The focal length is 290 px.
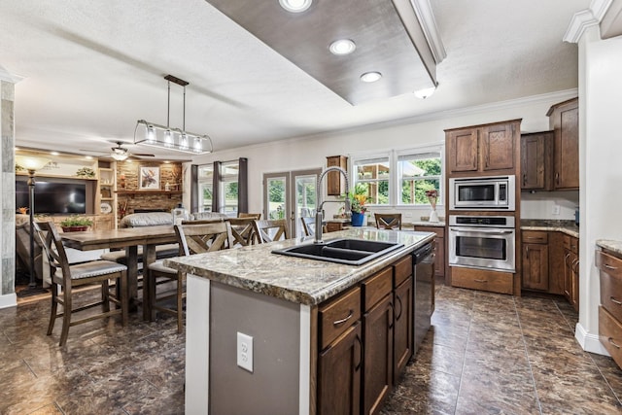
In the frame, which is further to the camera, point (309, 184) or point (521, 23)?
point (309, 184)

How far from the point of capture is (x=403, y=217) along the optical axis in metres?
5.10

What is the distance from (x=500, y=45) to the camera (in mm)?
2697

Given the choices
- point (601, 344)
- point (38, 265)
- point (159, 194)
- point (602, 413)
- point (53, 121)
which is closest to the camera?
point (602, 413)

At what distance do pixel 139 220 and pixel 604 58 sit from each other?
5301 millimetres

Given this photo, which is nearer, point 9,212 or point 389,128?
point 9,212

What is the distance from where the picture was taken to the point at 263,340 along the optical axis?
106 cm

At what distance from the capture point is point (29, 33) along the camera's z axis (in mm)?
2447

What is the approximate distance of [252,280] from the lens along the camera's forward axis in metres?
1.07

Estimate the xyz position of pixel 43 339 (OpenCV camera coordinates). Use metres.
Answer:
(-2.25, 1.11, 2.40)

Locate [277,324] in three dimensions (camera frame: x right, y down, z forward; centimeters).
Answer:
(-12, 42, 102)

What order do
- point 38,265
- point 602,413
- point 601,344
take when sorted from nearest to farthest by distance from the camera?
point 602,413
point 601,344
point 38,265

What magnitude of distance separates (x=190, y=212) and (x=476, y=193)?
7636 mm

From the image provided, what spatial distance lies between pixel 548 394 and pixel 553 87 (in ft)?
12.2

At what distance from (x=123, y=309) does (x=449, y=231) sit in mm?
3898

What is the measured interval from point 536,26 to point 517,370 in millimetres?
2744

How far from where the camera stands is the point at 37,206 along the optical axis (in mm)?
7402

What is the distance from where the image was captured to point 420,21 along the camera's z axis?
2121 mm

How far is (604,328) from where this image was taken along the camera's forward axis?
207 centimetres

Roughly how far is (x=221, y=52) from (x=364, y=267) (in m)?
2.56

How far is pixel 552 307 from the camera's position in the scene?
316cm

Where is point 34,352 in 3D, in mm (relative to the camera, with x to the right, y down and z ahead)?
(-2123, 1112, 2195)
